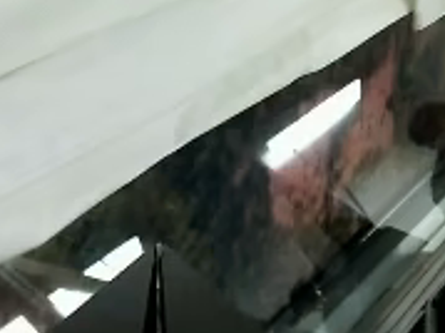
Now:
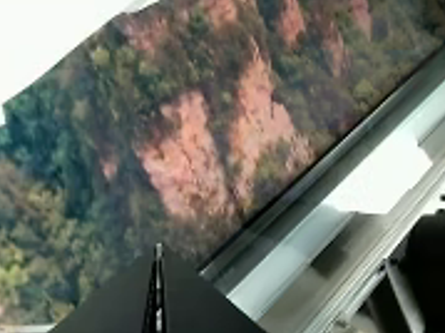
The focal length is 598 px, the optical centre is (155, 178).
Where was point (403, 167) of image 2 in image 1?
out of view
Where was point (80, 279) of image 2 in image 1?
hidden
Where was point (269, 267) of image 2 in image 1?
[344, 304]
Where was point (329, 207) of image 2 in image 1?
[402, 248]
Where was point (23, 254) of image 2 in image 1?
hidden
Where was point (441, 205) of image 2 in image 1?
out of view
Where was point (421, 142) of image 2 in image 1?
out of view
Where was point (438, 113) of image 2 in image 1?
out of view
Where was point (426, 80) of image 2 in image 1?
out of view
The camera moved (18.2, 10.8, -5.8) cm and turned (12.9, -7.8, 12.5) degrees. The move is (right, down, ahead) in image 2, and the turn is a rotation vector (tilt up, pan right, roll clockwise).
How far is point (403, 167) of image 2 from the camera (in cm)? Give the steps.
Match in image 1: out of view, so can't triangulate
Depth by eye ≈ 68.4 cm
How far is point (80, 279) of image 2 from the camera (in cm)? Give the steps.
Match in image 1: hidden, so can't triangulate
Depth by eye ≈ 45.3 cm
